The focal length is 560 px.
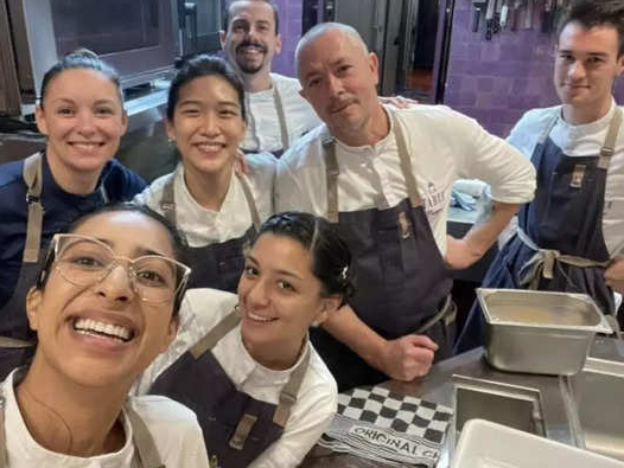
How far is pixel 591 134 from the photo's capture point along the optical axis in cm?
174

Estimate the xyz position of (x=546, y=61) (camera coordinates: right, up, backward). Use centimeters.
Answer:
(138, 102, -329)

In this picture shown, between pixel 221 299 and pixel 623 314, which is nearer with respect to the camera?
pixel 221 299

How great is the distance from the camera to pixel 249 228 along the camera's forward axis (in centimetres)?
141

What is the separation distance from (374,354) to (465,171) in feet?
2.06

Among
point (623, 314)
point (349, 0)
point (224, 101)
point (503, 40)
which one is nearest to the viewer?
point (224, 101)

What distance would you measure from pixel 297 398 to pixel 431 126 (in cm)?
86

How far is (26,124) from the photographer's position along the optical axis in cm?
146

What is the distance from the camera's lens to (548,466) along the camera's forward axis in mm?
957

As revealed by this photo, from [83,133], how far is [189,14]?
120 cm

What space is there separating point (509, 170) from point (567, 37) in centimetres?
45

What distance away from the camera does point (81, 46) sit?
5.04 ft

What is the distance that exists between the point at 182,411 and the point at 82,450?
0.18 metres

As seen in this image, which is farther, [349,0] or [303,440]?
[349,0]

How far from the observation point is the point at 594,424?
1.43 meters

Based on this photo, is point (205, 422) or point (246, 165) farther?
point (246, 165)

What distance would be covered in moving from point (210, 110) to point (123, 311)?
685 millimetres

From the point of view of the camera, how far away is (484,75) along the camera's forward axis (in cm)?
338

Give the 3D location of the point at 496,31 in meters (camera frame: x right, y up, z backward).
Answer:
(1.08, 1.19, -3.26)

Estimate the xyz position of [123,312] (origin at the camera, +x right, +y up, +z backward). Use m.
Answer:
(-0.26, -0.11, -0.76)

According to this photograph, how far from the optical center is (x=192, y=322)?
1208 mm

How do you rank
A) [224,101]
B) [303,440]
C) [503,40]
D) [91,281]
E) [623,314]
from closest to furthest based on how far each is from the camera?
[91,281], [303,440], [224,101], [623,314], [503,40]

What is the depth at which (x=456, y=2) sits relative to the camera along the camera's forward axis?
3249 millimetres
